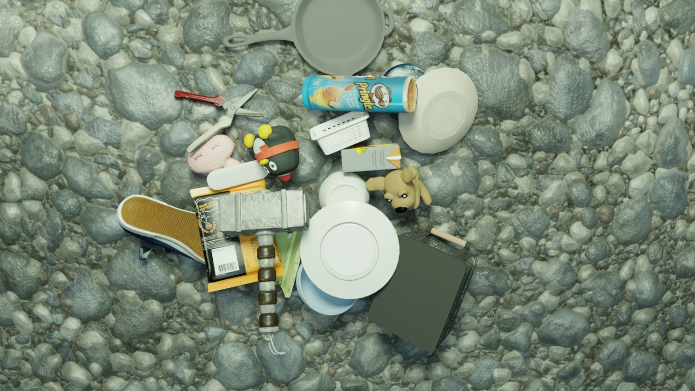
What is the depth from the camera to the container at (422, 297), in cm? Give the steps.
Opposite edges: (446, 233), (401, 338)
Physical span across the line of sight: about 25.0 cm
Span in the image = sqrt((446 - 401)^2 + (338 - 233)^2) = 114 px
Focal length: about 500 px
Distance = focal length * physical span / span in the image = 500 * 25.0 / 114 = 109.6 cm
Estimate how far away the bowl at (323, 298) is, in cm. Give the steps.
Opposite edges: (297, 270), (352, 306)
Physical span across the line of sight: about 14.6 cm
Span in the image = sqrt((352 - 297)^2 + (306 - 270)^2) = 66 px
Distance = focal length * physical span / span in the image = 500 * 14.6 / 66 = 110.6 cm
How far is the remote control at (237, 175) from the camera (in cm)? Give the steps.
Opposite edges: (207, 183), (265, 167)
Physical span across the line of sight: about 13.0 cm
Span in the image = sqrt((265 - 207)^2 + (183 - 167)^2) = 60 px
Distance = focal length * physical span / span in the image = 500 * 13.0 / 60 = 108.3 cm
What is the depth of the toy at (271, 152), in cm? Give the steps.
Opposite edges: (248, 133), (285, 181)
Physical span across the line of sight: about 12.8 cm
Span in the image = sqrt((285 - 248)^2 + (181 - 133)^2) = 61 px
Distance = focal length * physical span / span in the image = 500 * 12.8 / 61 = 104.9 cm
